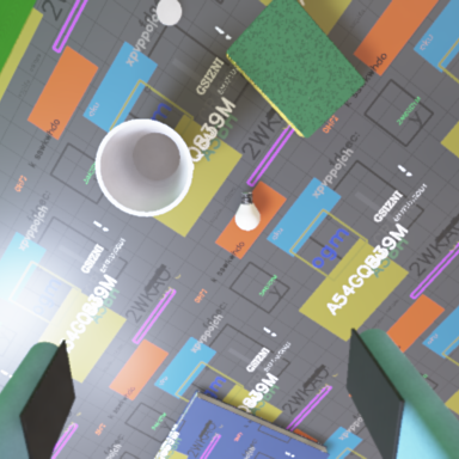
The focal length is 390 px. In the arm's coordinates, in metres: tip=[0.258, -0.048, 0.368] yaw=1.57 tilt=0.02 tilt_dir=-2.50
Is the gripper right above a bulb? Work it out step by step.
Bulb: at (248, 212)
Going straight down, the gripper lands at: (205, 189)
Error right in the picture ≈ 0.042 m
Error up in the picture ≈ -0.020 m
Picture right, in the arm's axes = (cos(yaw), sin(yaw)) = (cos(1.57), sin(1.57)) = (0.001, 1.000)
Picture up, in the arm's axes = (-sin(yaw), cos(yaw)) = (-1.000, 0.001)
Move = error right × picture right + error up × picture up = 0.042 × (0.001, 1.000) + (-0.020) × (-1.000, 0.001) = (0.020, 0.042) m
Target = tip + move = (0.258, -0.048) + (0.020, 0.042) = (0.278, -0.006) m
Distance to move = √(0.020² + 0.042²) = 0.047 m
Lined up (within 0.02 m)? 0.047 ≥ 0.02, so no
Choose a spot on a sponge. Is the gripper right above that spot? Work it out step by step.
Sponge: at (294, 66)
Going straight down, the gripper lands at: (205, 189)
Error right in the picture ≈ 0.084 m
Error up in the picture ≈ 0.113 m
Picture right, in the arm's axes = (cos(yaw), sin(yaw)) = (cos(1.57), sin(1.57)) = (0.001, 1.000)
Picture up, in the arm's axes = (-sin(yaw), cos(yaw)) = (-1.000, 0.001)
Move = error right × picture right + error up × picture up = 0.084 × (0.001, 1.000) + 0.113 × (-1.000, 0.001) = (-0.113, 0.084) m
Target = tip + move = (0.258, -0.048) + (-0.113, 0.084) = (0.145, 0.036) m
Distance to move = √((-0.113)² + 0.084²) = 0.141 m
Lined up (within 0.02 m)? 0.141 ≥ 0.02, so no
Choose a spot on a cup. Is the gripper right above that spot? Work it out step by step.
Cup: at (144, 167)
Going straight down, the gripper lands at: (205, 189)
Error right in the picture ≈ -0.061 m
Error up in the picture ≈ 0.026 m
Picture right, in the arm's axes = (cos(yaw), sin(yaw)) = (cos(1.57), sin(1.57)) = (0.001, 1.000)
Picture up, in the arm's axes = (-sin(yaw), cos(yaw)) = (-1.000, 0.001)
Move = error right × picture right + error up × picture up = -0.061 × (0.001, 1.000) + 0.026 × (-1.000, 0.001) = (-0.026, -0.061) m
Target = tip + move = (0.258, -0.048) + (-0.026, -0.061) = (0.232, -0.109) m
Distance to move = √((-0.026)² + (-0.061)²) = 0.066 m
Lined up (within 0.02 m)? 0.066 ≥ 0.02, so no
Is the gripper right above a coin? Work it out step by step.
Coin: at (169, 12)
Going straight down, the gripper lands at: (205, 189)
Error right in the picture ≈ -0.026 m
Error up in the picture ≈ 0.166 m
Picture right, in the arm's axes = (cos(yaw), sin(yaw)) = (cos(1.57), sin(1.57)) = (0.001, 1.000)
Picture up, in the arm's axes = (-sin(yaw), cos(yaw)) = (-1.000, 0.001)
Move = error right × picture right + error up × picture up = -0.026 × (0.001, 1.000) + 0.166 × (-1.000, 0.001) = (-0.166, -0.026) m
Target = tip + move = (0.258, -0.048) + (-0.166, -0.026) = (0.092, -0.074) m
Distance to move = √((-0.166)² + (-0.026)²) = 0.168 m
Lined up (within 0.02 m)? 0.168 ≥ 0.02, so no
